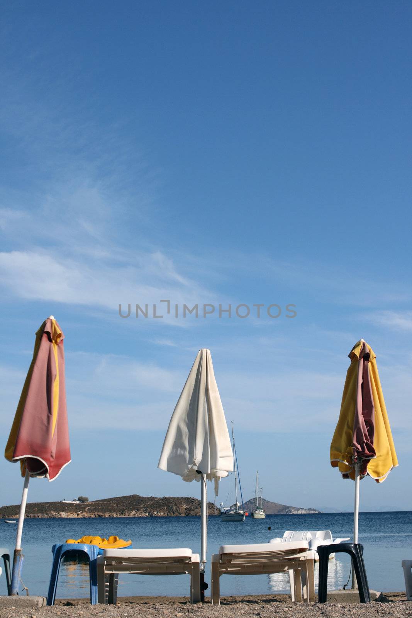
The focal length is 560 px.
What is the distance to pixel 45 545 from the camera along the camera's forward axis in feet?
82.7

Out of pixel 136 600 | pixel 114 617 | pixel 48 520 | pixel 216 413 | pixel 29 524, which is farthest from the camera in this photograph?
pixel 48 520

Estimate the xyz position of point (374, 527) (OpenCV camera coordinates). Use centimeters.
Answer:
(1401, 1818, 4666)

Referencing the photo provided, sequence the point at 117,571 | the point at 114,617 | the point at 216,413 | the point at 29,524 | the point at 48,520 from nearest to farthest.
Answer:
the point at 114,617
the point at 117,571
the point at 216,413
the point at 29,524
the point at 48,520

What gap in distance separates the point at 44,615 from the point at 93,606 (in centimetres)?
58

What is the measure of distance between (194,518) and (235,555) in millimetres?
76533

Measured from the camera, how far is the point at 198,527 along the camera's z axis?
4544 centimetres

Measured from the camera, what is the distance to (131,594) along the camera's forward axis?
26.6 ft

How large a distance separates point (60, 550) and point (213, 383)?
215 cm

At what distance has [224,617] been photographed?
4113mm

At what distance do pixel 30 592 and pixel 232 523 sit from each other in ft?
180

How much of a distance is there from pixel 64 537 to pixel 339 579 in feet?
93.6

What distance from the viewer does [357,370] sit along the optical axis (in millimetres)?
6070

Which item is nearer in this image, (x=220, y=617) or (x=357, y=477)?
(x=220, y=617)

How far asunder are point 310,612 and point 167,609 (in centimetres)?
114

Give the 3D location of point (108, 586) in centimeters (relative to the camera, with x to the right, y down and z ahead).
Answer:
(-90, 258, 521)

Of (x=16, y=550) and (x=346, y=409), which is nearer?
(x=16, y=550)

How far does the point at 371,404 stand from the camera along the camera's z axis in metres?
5.94

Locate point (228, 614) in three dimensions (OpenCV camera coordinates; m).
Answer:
(0.17, 2.29, 4.20)

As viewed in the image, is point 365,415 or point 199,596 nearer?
point 199,596

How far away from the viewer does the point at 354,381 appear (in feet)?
20.0

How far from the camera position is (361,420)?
5.84 meters

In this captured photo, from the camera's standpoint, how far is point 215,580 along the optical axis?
5.00m
